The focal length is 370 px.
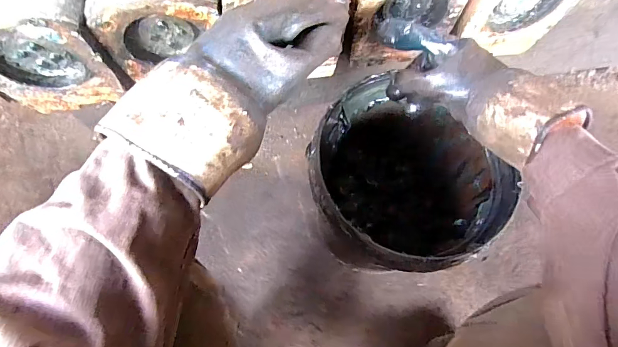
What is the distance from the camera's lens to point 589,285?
274 mm

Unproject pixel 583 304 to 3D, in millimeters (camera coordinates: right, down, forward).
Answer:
(201, 96, 271)

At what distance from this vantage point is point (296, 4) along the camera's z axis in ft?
1.016

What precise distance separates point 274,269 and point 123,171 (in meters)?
0.588

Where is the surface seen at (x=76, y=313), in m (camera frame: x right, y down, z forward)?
(-0.143, 0.086, 0.228)

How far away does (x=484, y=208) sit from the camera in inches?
22.70

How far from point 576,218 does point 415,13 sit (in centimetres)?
35.5

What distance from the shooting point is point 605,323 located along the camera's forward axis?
26.4cm

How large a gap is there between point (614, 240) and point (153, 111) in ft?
1.135

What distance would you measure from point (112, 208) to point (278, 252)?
59.3 cm

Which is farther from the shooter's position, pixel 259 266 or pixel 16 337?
pixel 259 266

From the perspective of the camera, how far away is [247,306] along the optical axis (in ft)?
2.528

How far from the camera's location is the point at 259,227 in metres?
0.832

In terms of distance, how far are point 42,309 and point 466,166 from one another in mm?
631

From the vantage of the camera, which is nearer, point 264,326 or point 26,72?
point 26,72

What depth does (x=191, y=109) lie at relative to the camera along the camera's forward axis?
25.9 centimetres

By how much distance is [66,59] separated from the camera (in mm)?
486

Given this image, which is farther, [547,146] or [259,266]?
[259,266]

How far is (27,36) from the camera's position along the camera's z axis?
1.353 ft

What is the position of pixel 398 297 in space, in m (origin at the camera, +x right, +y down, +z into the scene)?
(0.194, 0.268, 0.797)

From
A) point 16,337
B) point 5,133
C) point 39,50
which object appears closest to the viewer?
point 16,337

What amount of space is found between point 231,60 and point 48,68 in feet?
1.183

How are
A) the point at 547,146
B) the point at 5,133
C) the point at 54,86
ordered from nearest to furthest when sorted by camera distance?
the point at 547,146 < the point at 54,86 < the point at 5,133
